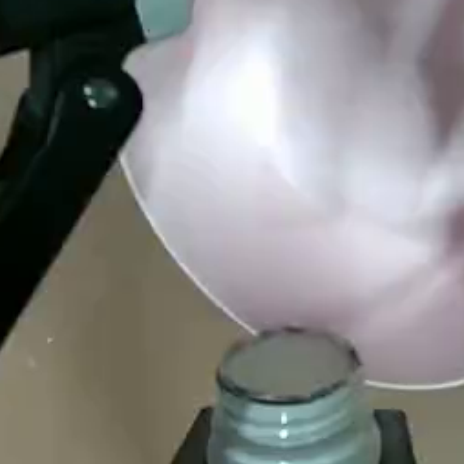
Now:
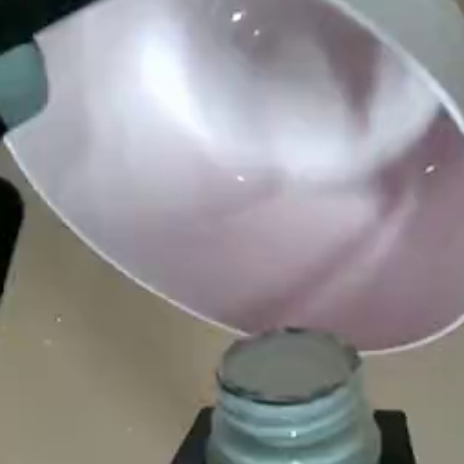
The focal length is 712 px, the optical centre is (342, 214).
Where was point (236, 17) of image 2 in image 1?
[342, 39]
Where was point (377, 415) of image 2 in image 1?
on the gripper
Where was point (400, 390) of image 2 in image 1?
out of view
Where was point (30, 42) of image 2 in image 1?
out of view
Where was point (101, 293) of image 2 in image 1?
[102, 320]
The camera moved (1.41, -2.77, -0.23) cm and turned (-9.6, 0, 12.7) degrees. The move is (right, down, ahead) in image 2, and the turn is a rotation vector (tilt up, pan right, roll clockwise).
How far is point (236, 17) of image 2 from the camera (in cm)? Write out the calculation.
In image 1: (342, 39)
Lens distortion: small
Without the rotation = (342, 39) rotated by (9.6, 0, -12.7) degrees = (288, -89)
Disparity in y = -89 - 17 = -106 px
Pixels from centre = -89 - 214 = -303 px
Depth = (focal length · move down - pixels from centre · move ahead) / disparity = (712 · (-2.77) - (-303) · (-0.23)) / (-106) = (-1972.24 - 69.69) / (-106) = -2041.93 / (-106) = 19.3 cm
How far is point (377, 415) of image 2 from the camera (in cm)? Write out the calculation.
In image 1: it moves with the camera, so can't triangulate
Estimated depth ≈ 14.4 cm
